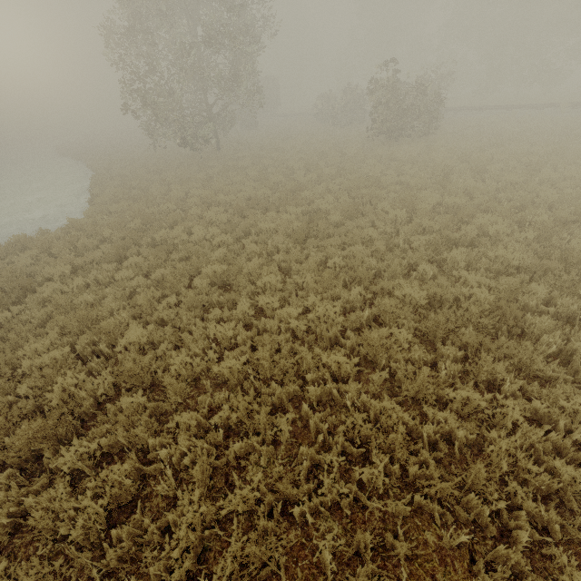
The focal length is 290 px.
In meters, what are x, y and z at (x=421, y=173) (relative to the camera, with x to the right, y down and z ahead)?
(6.04, -5.37, 13.38)

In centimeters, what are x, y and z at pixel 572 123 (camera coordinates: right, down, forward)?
(1712, -1017, 1764)

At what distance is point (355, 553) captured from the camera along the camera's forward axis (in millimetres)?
3297

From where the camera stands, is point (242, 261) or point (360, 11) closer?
point (242, 261)

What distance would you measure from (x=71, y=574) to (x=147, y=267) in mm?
6907

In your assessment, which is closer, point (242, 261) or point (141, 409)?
point (141, 409)

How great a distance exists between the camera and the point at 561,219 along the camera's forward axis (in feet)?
27.5

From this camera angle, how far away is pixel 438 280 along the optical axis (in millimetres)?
6543

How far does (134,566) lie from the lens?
11.2 feet

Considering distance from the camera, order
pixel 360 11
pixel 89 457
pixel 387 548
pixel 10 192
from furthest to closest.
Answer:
pixel 360 11 > pixel 10 192 > pixel 89 457 > pixel 387 548

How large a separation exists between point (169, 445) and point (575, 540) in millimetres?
5180

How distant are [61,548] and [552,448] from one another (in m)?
6.28

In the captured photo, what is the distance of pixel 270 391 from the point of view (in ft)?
16.2

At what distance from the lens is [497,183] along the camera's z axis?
11984 mm

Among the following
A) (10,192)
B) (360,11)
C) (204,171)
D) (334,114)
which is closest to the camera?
(204,171)

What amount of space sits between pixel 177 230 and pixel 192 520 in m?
9.30

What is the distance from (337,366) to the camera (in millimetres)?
4992

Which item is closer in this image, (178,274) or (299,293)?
(299,293)

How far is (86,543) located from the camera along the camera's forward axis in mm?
3582

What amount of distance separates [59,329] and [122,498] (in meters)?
4.44

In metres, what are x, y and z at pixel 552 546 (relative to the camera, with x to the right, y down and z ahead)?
(2.82, 2.76, 3.12)

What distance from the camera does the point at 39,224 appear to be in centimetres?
1502

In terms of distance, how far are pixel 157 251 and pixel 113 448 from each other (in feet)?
19.7
